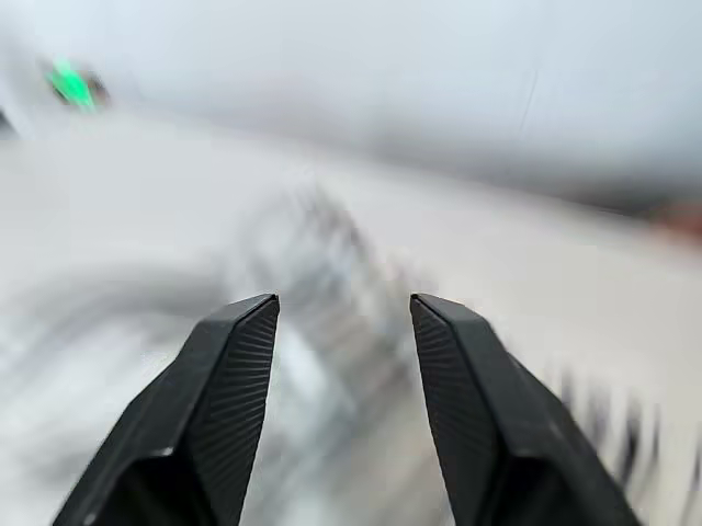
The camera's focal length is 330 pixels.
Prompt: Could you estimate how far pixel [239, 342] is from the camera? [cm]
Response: 7.0 cm

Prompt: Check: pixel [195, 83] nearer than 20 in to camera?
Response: No

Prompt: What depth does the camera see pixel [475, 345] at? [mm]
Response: 64 mm

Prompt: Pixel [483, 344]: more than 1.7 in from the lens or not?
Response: Yes

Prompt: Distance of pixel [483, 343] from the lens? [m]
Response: 0.065 m

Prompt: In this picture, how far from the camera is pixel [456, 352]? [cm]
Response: 6.5 cm

